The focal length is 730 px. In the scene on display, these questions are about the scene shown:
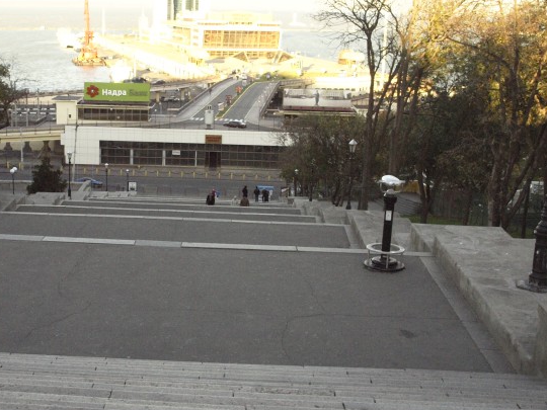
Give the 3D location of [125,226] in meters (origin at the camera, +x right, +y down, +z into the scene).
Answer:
(-2.64, 0.38, 12.85)

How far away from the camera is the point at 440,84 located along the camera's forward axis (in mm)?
26651

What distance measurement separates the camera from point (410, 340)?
7.50 m

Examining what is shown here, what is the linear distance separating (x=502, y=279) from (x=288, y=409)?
4.77 metres

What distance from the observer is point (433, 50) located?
19630 mm

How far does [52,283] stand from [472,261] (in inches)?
203

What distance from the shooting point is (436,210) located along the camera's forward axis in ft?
126

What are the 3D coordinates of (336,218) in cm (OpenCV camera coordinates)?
(154, 32, 1853)

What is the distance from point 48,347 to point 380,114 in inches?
911

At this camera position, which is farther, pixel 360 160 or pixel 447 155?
pixel 360 160

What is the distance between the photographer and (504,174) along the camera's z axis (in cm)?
1894

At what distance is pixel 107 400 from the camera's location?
4.61 metres

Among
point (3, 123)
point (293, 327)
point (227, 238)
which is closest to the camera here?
point (293, 327)

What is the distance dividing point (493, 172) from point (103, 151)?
51886mm

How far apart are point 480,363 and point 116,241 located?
554 cm

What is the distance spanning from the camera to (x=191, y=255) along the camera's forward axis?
1012cm

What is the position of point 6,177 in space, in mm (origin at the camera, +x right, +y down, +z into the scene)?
(-20089, -2051, 53254)

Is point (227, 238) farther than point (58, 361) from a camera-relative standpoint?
Yes

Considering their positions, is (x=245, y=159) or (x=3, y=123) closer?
(x=3, y=123)

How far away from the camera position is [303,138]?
39.3 metres

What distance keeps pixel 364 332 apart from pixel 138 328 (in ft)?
7.56

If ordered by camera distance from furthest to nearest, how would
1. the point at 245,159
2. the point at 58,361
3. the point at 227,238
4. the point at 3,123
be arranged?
the point at 245,159, the point at 3,123, the point at 227,238, the point at 58,361

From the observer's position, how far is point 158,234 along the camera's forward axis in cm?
1221
